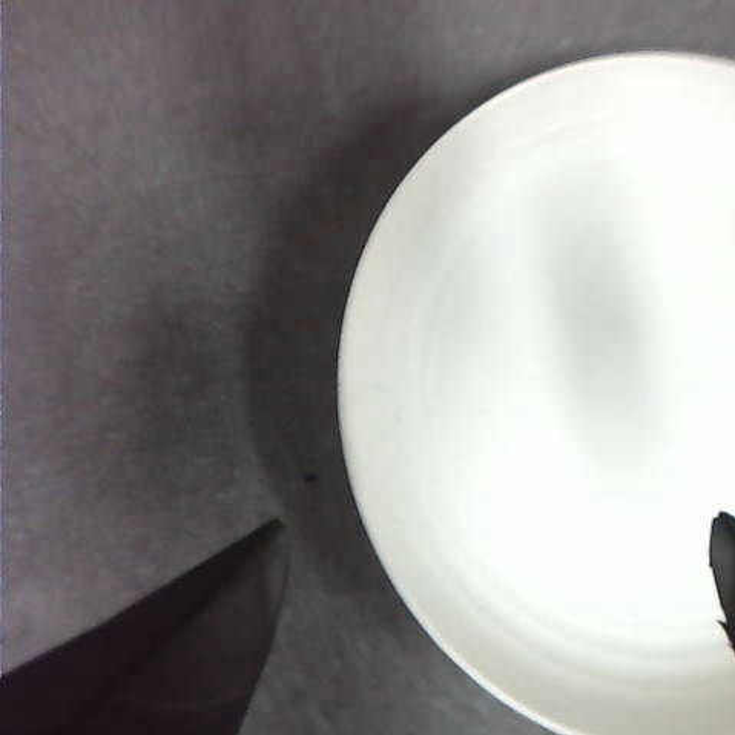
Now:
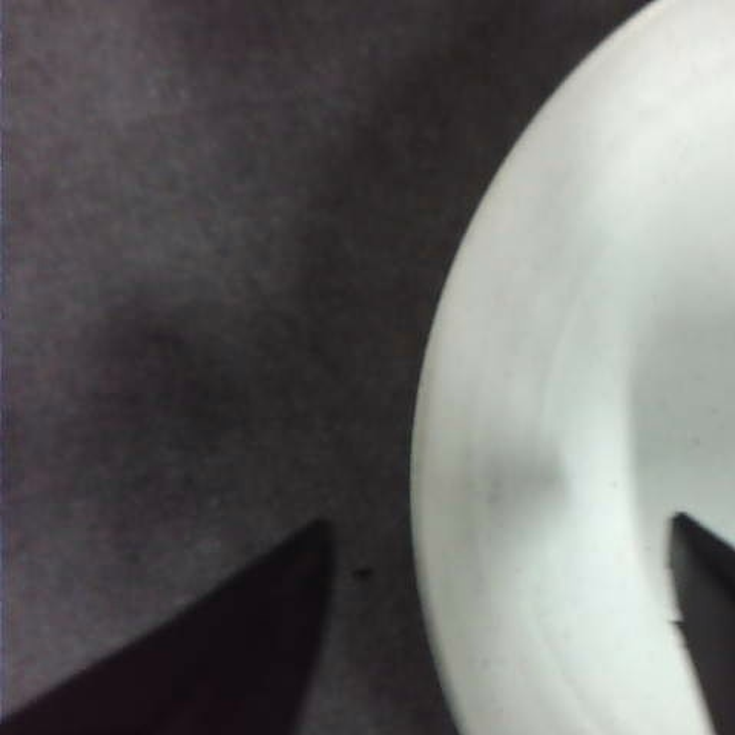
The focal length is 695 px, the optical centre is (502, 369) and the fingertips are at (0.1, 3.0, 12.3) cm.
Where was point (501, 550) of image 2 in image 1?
[405, 453]
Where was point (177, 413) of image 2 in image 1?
[180, 373]
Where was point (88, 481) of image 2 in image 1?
[119, 420]
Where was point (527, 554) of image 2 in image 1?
[424, 455]
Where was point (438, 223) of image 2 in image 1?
[353, 244]
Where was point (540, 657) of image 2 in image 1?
[433, 521]
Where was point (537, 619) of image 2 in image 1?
[431, 498]
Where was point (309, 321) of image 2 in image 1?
[269, 310]
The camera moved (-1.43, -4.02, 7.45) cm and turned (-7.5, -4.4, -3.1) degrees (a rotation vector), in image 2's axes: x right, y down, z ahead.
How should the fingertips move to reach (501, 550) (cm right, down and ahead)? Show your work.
In image 1: (405, 453)
Lens distortion: small
Corrected for the turn = (405, 453) rotated by (7.5, 4.4, 3.1) degrees = (458, 357)
Parallax in y = 357 − 550 = -193 px
Pixels from centre = 357 − 369 = -12 px
Depth = (focal length × move down − pixels from centre × move ahead) ÷ parallax = (695 × (-4.02) − (-12) × 7.45) ÷ (-193) = (-2793.9 − (-89.4)) ÷ (-193) = -2704.5 ÷ (-193) = 14.0 cm
Right of the camera = (x − centre x) × depth ÷ focal length = (501 − 502) × 14.0 ÷ 695 = 0.0 cm
Down from the camera = (y − centre y) × depth ÷ focal length = (550 − 369) × 14.0 ÷ 695 = 3.6 cm
From the fingertips = (right, down, depth) − fingertips = (0.0, 3.6, 14.0) − (0.1, 3.0, 12.3) = (-0.1, 0.6, 1.7) cm
Between the fingers? maybe
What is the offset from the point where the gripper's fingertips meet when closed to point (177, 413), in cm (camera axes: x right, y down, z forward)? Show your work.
In image 1: (180, 373)
Lens distortion: small
Corrected for the turn = (180, 373) rotated by (7.5, 4.4, 3.1) degrees = (243, 267)
Parallax in y = 267 − 413 = -146 px
Pixels from centre = 267 − 369 = -102 px
Depth = (focal length × move down − pixels from centre × move ahead) ÷ parallax = (695 × (-4.02) − (-102) × 7.45) ÷ (-146) = (-2793.9 − (-759.9)) ÷ (-146) = -2034 ÷ (-146) = 13.9 cm
Right of the camera = (x − centre x) × depth ÷ focal length = (177 − 502) × 13.9 ÷ 695 = -6.5 cm
Down from the camera = (y − centre y) × depth ÷ focal length = (413 − 369) × 13.9 ÷ 695 = 0.9 cm
From the fingertips = (right, down, depth) − fingertips = (-6.5, 0.9, 13.9) − (0.1, 3.0, 12.3) = (-6.6, -2.1, 1.6) cm
Between the fingers? no
